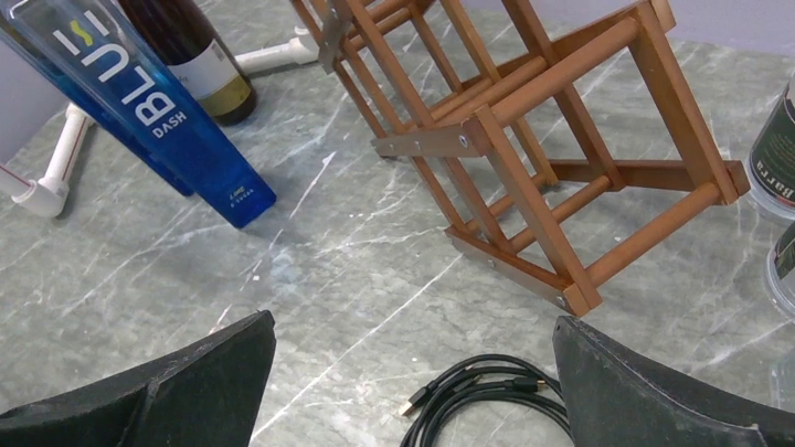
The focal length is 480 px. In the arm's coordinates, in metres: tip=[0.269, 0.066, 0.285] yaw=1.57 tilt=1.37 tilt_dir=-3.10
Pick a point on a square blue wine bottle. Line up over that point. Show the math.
Square blue wine bottle: at (78, 30)
Spot straight below the gripper: (498, 443)
Offset right in the image ≈ -0.262 m
Offset up in the image ≈ 0.256 m
Image right, in the arm's axes = (cos(yaw), sin(yaw)) = (cos(1.57), sin(1.57)) = (0.001, 1.000)
Image up, in the arm's axes = (-sin(yaw), cos(yaw)) = (-1.000, 0.001)
Move = offset right × image right + offset up × image up = -0.262 × (0.001, 1.000) + 0.256 × (-1.000, 0.001) = (-0.256, -0.262) m
Target = tip + move = (0.269, 0.066) + (-0.256, -0.262) = (0.013, -0.196) m
Length of the move = √((-0.256)² + (-0.262)²) = 0.366 m
Already lined up (within 0.02 m)? 0.366 ≥ 0.02, so no
